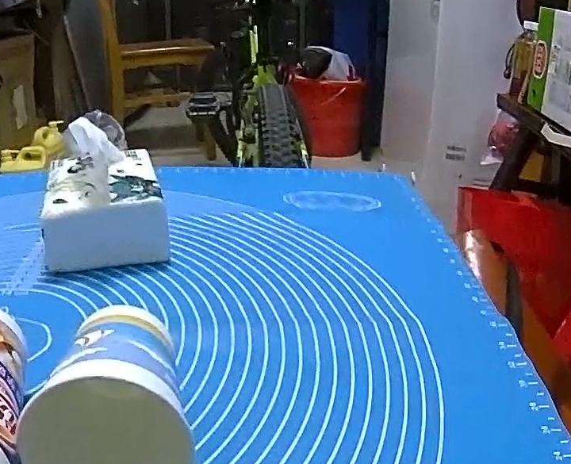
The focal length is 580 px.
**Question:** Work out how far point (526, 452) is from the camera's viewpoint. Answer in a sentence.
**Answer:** Looking through the camera, point (526, 452) is about 0.264 meters away.

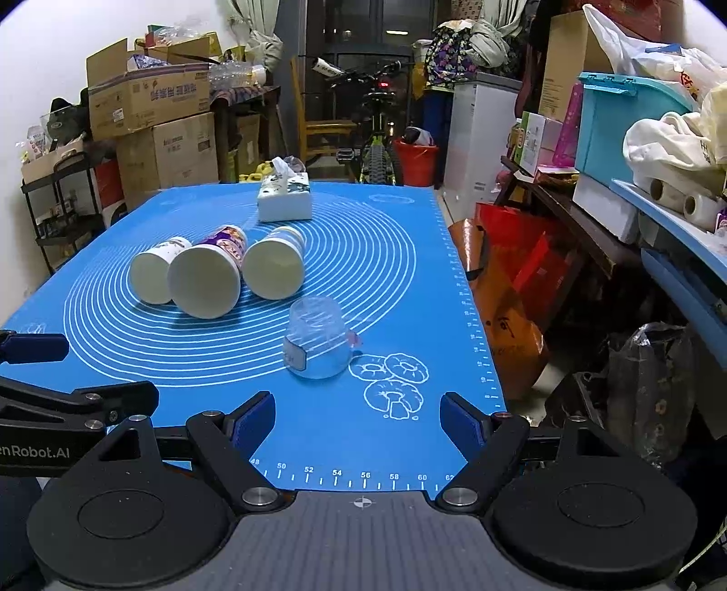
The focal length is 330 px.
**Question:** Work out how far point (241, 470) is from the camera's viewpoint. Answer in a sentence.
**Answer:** Looking through the camera, point (241, 470) is about 0.065 meters away.

